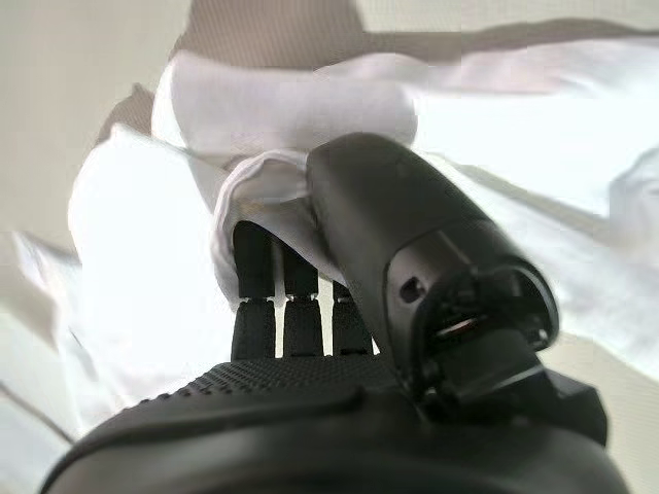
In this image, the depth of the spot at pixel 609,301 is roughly five inches.
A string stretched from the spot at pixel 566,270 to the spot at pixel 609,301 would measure one inch.
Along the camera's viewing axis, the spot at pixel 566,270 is five inches out.
